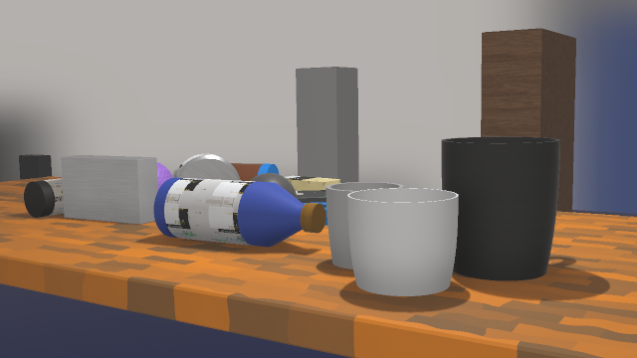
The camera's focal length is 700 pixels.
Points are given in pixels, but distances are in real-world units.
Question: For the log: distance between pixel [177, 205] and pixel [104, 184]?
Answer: 202 mm

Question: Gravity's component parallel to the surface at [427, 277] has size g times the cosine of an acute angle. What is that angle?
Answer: 9°

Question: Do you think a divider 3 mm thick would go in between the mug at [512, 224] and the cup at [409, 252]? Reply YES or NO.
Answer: YES

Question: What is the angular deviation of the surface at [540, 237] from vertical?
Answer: 6°

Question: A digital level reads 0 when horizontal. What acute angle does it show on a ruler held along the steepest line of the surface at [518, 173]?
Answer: 89°

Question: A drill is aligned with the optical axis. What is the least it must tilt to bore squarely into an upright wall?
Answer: 6°

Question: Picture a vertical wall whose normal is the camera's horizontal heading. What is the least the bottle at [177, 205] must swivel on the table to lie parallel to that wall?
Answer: 29°

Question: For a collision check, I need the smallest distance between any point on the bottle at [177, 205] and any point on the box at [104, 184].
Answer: 95 mm

